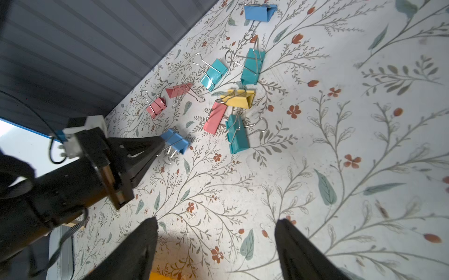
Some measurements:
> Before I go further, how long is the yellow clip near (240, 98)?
1.9 inches
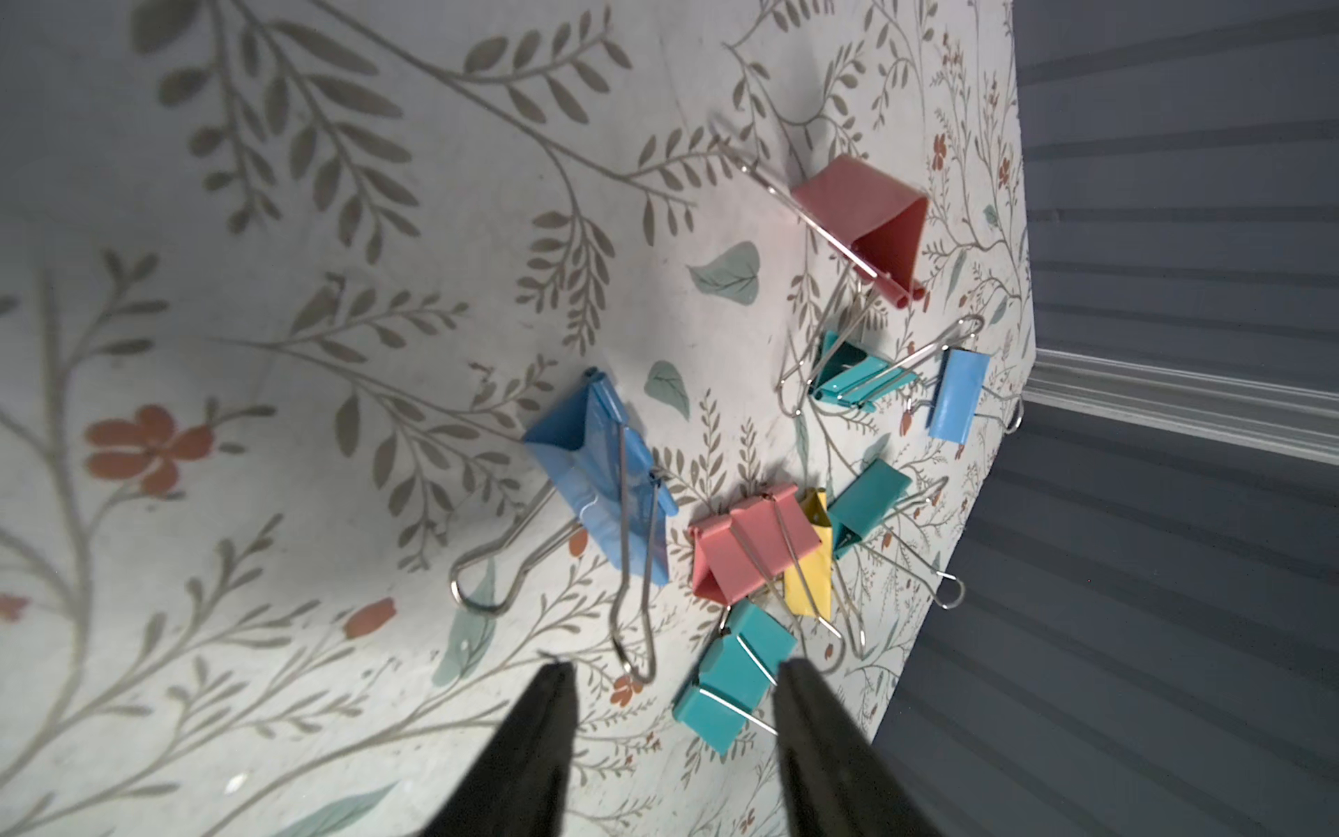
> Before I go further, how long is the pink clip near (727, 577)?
1.9 inches
